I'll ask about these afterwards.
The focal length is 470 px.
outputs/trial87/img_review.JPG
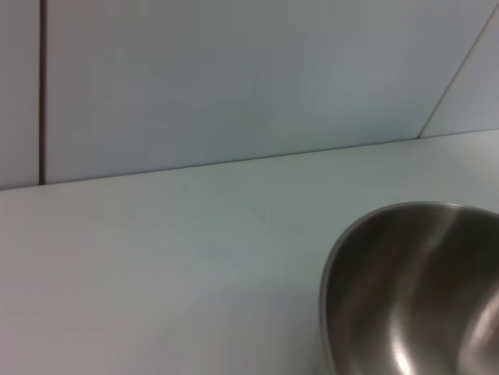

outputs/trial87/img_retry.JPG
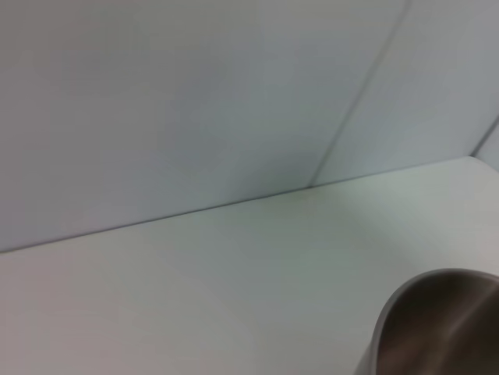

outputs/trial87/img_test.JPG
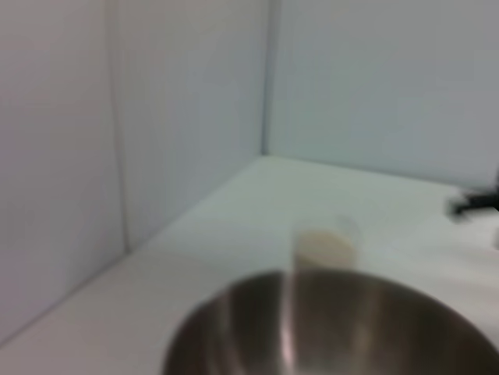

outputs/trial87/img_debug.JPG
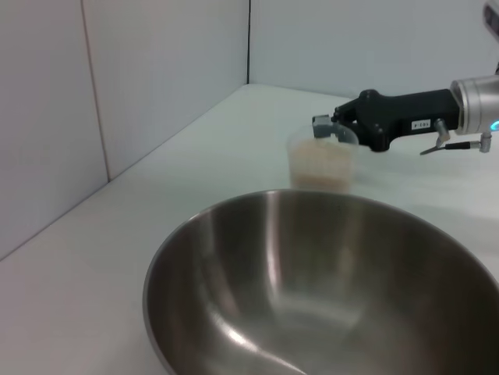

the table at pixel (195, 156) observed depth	61.9 centimeters
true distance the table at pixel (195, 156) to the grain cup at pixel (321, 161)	20.0 centimeters
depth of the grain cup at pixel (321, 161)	47.8 centimeters
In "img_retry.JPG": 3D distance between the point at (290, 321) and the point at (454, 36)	33.6 centimeters
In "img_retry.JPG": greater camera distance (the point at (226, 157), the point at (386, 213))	The point at (386, 213)
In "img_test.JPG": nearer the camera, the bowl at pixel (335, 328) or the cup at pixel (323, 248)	The bowl
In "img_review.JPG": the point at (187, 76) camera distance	32.7 centimeters
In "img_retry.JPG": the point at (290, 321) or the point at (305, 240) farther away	The point at (305, 240)
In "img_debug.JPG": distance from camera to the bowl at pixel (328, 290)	39.7 centimeters
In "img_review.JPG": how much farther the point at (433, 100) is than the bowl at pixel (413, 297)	19.8 centimeters
